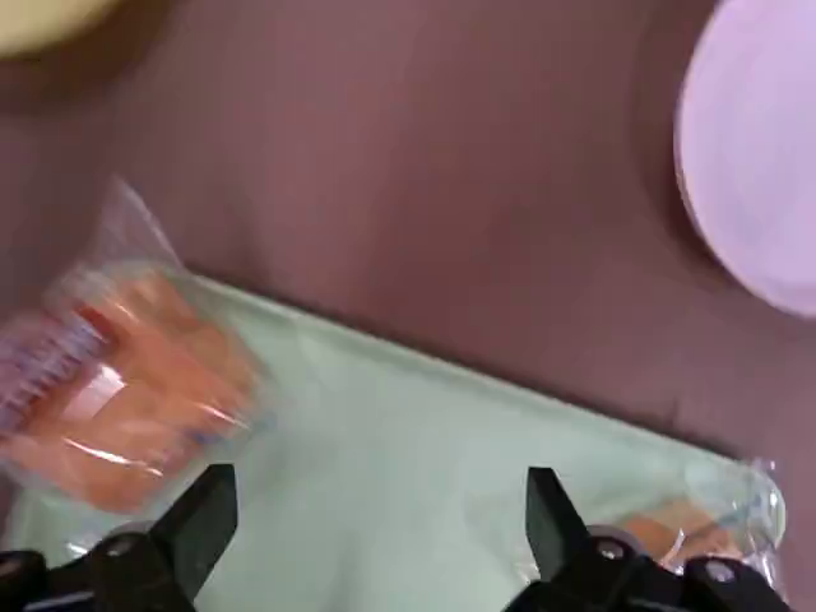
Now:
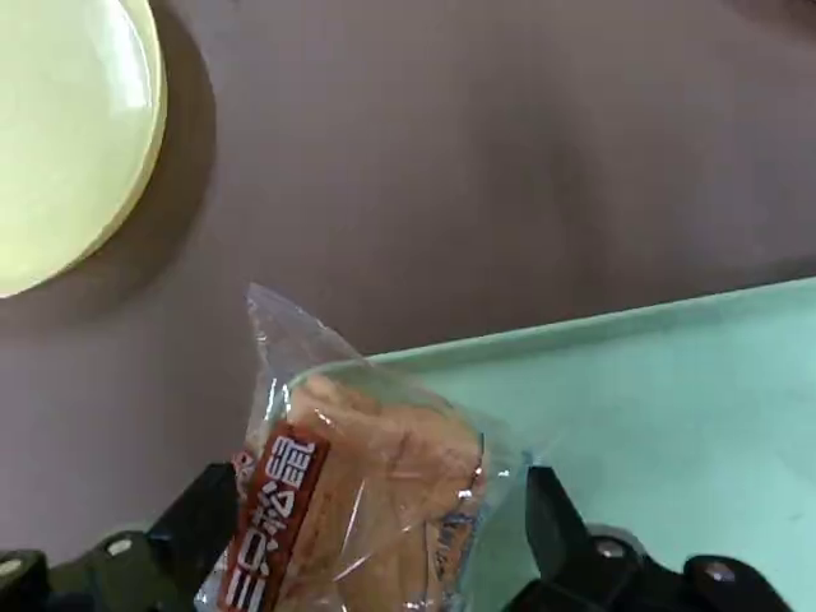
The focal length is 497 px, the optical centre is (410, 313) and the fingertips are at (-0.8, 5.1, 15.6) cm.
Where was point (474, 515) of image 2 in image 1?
[210, 442]
